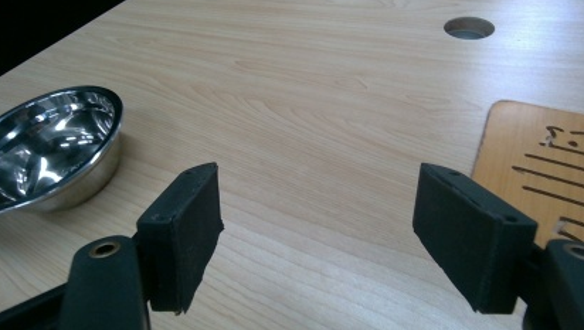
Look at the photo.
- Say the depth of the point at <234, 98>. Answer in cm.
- 31.2cm.
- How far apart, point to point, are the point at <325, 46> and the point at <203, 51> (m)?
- 0.152m.
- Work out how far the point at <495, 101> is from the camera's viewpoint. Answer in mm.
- 259mm.
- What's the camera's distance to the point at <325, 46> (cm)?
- 35.1cm.
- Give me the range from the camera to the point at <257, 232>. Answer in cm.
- 21.2cm.
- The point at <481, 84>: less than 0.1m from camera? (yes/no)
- No.
